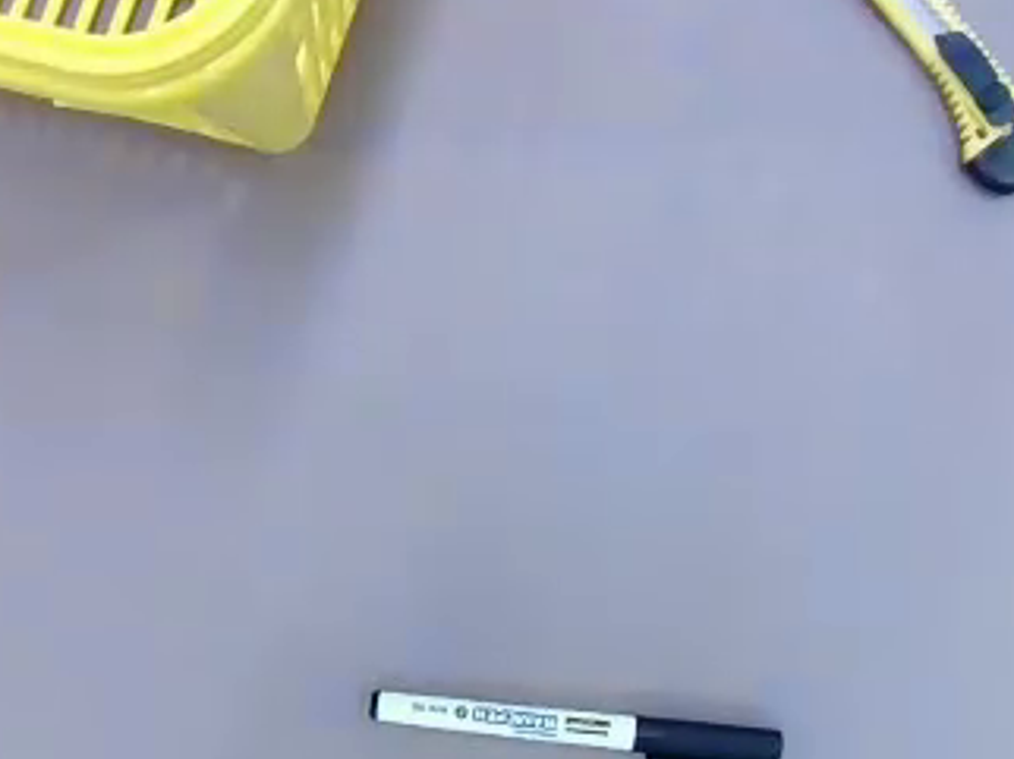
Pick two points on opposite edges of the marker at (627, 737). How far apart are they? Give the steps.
Actual size: about 13.8 cm
Opposite edges: (368, 710), (779, 753)
Size in pixels = sqrt((779 - 368)^2 + (753 - 710)^2) = 413 px
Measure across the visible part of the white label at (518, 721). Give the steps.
Actual size: about 8.6 cm
Opposite edges: (376, 705), (633, 734)
Size in pixels = sqrt((633 - 376)^2 + (734 - 705)^2) = 259 px
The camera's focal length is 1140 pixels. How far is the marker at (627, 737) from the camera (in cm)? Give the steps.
Depth = focal length * actual size / size in pixels = 1140 * 13.8 / 413 = 38.1 cm
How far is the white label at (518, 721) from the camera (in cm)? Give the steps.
Depth = focal length * actual size / size in pixels = 1140 * 8.6 / 259 = 37.9 cm
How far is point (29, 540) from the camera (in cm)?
38.8
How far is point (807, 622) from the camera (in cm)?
36.6
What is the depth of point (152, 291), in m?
0.378
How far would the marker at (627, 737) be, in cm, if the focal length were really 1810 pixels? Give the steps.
Depth = focal length * actual size / size in pixels = 1810 * 13.8 / 413 = 60.5 cm
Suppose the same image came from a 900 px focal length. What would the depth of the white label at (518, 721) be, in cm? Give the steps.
Depth = focal length * actual size / size in pixels = 900 * 8.6 / 259 = 29.9 cm
